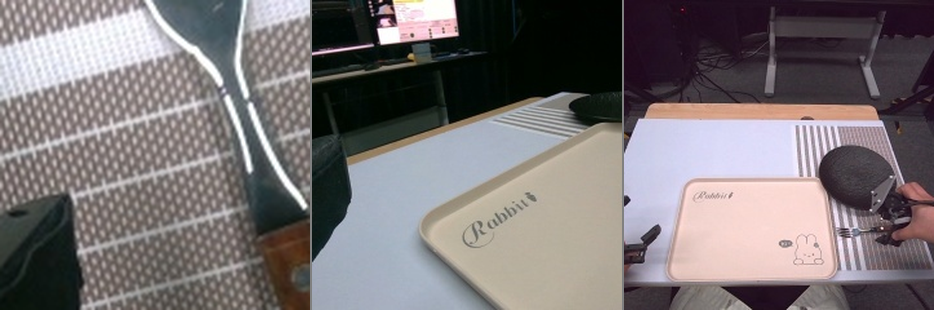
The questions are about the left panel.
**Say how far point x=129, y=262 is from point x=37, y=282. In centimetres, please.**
5.2 centimeters

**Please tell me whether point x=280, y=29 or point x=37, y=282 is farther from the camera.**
point x=280, y=29

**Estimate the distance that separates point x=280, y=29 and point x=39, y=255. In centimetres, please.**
7.4 centimeters

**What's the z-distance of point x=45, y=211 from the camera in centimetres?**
9.0 centimeters

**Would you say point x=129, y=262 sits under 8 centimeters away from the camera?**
no

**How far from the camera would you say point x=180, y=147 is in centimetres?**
12.8 centimeters

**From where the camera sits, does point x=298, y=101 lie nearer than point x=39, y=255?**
no

